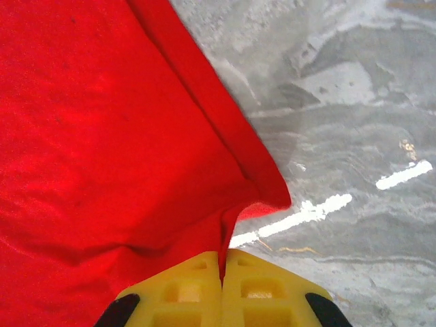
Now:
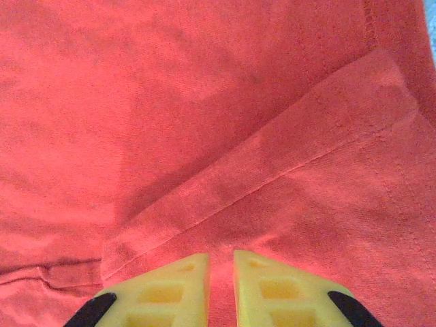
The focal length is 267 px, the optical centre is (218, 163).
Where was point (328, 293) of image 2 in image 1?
on the gripper
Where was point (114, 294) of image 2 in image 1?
on the gripper
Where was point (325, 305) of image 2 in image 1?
on the gripper
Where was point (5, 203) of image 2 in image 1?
out of view
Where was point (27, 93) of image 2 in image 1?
out of view
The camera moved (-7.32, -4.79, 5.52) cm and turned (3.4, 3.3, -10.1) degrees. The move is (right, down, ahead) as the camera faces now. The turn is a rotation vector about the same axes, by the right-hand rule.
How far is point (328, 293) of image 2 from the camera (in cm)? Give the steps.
Match in image 1: it moves with the camera, so can't triangulate
Estimated depth ≈ 6.3 cm
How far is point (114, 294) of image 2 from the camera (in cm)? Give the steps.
Match in image 1: it moves with the camera, so can't triangulate
Estimated depth ≈ 6.4 cm
